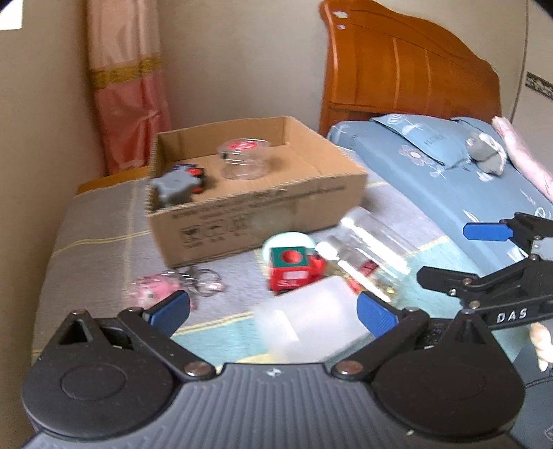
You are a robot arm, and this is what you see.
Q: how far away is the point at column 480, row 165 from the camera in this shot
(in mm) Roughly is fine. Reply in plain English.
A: Estimated at 826 millimeters.
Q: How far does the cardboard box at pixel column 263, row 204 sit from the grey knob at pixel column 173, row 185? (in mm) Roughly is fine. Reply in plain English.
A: Somewhere around 93 millimeters.
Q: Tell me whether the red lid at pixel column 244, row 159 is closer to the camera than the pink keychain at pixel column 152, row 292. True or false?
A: false
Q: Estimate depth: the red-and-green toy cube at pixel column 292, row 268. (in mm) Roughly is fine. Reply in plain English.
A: About 218 millimeters.
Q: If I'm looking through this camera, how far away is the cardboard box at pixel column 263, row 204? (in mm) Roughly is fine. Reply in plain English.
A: 260 millimeters from the camera.
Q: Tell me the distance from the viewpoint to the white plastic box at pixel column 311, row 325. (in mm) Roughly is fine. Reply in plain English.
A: I'd estimate 184 millimeters.
